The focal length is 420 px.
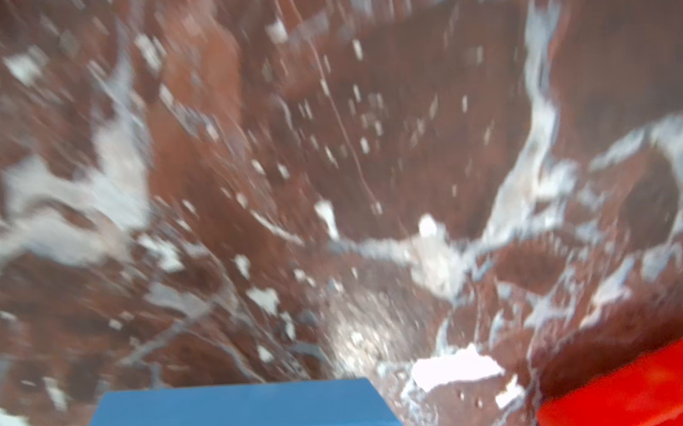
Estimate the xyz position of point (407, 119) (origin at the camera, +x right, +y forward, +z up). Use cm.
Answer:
(1.7, 12.4, 2.4)

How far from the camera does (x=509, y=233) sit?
136 mm

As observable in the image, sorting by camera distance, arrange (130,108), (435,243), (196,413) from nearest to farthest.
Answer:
(196,413), (130,108), (435,243)

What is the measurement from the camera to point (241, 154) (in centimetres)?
11.2

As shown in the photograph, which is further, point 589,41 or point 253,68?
point 589,41

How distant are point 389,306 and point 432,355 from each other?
0.020 m

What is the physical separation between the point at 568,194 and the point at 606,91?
0.028 metres

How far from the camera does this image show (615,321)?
0.148m

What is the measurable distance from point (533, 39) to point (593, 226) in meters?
0.054

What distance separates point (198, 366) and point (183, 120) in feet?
0.216

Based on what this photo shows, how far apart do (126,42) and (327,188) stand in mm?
65

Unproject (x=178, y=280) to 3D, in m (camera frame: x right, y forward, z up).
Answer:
(-0.046, 0.110, -0.018)

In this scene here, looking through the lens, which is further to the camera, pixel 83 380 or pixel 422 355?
pixel 422 355

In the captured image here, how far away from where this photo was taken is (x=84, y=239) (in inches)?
4.00

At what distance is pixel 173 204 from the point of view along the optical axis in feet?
0.354

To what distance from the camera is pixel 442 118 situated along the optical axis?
0.127 meters

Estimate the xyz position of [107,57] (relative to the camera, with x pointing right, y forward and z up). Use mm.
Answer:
(-61, 100, 39)

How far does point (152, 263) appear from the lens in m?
0.107

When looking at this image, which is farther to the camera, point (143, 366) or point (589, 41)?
point (589, 41)

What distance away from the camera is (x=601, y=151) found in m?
0.141

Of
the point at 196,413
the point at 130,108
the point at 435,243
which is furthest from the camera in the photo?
the point at 435,243

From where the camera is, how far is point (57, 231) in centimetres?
9.9
